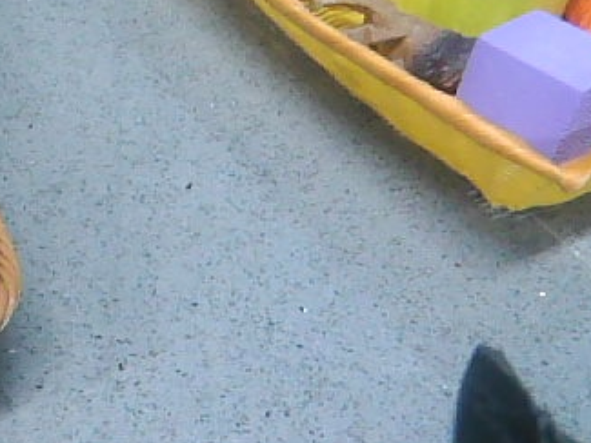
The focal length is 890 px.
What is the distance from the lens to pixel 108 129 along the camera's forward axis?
18.24 inches

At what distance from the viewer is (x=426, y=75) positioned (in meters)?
0.50

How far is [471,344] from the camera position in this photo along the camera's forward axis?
39.7 cm

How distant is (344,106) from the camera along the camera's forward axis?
51.2 centimetres

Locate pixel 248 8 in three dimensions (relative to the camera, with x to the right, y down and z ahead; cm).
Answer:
(-3.1, -13.7, 57.6)

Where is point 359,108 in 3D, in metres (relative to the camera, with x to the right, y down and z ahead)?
(0.036, -0.065, 0.515)

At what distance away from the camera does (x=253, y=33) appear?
21.86 inches

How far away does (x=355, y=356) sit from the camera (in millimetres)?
380

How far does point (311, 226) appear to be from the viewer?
1.427ft

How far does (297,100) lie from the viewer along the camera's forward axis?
50.9cm

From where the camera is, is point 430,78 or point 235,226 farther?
point 430,78

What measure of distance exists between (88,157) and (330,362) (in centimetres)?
16.6

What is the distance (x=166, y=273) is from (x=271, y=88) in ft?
0.53

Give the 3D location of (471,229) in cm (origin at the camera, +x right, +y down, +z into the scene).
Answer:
(8.8, 0.4, 45.4)

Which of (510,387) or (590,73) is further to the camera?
(590,73)

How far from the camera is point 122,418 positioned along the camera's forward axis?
33.7 cm

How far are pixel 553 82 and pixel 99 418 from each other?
0.844 feet

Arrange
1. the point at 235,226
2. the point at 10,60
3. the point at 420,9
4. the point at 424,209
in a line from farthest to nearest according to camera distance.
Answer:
the point at 420,9, the point at 10,60, the point at 424,209, the point at 235,226

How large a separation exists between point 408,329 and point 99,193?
0.525 ft

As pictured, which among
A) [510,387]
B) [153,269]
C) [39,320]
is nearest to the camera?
[510,387]

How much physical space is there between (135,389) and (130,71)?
221 millimetres

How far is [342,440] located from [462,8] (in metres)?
0.30

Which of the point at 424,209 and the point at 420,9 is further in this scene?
the point at 420,9
